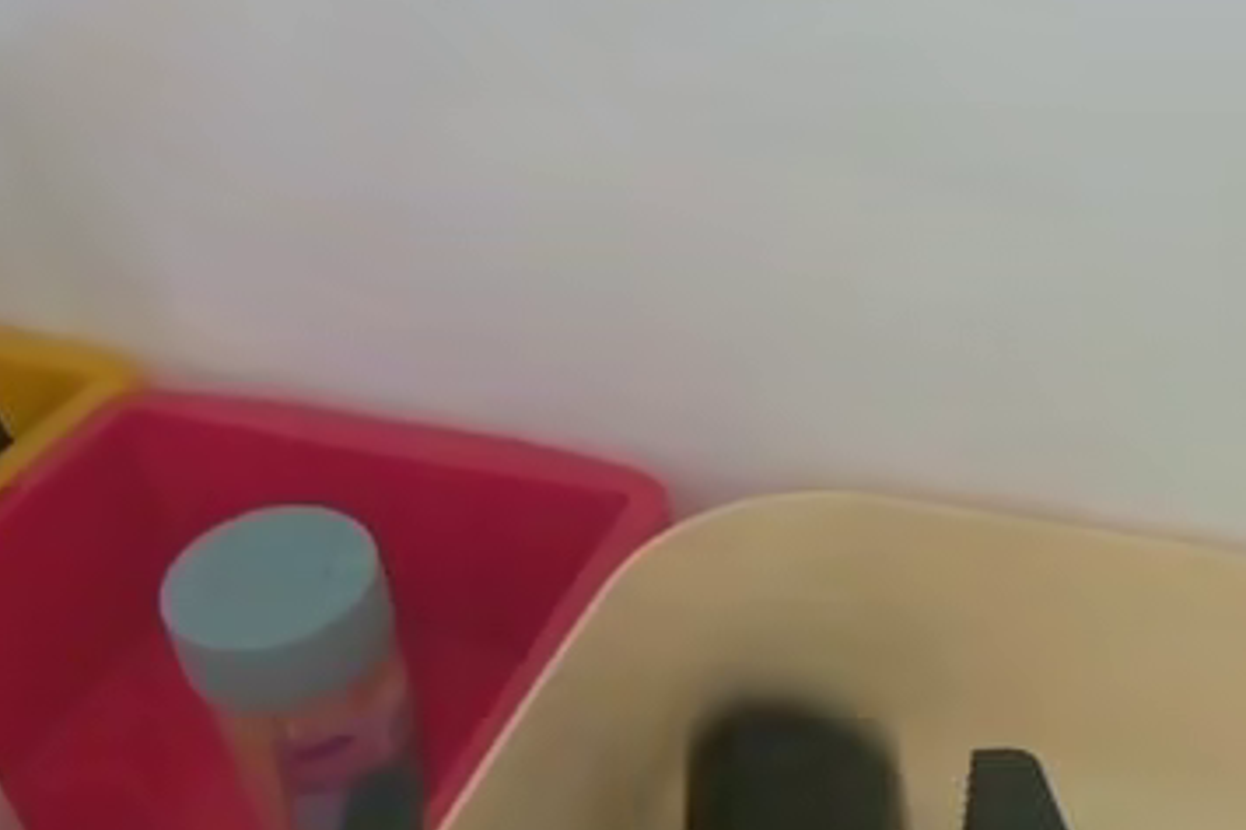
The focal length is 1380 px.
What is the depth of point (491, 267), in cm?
35.8
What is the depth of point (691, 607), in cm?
33.0
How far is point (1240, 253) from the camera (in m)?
0.268
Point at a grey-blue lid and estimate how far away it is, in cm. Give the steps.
Pixel: (271, 604)
Edges: (175, 648), (379, 566)
Size in the image = sqrt((379 - 175)^2 + (648 - 566)^2) = 220 px
Real size ≈ 4.7 cm
Depth = focal length * real size / size in the image = 1380 * 4.7 / 220 = 29.5 cm
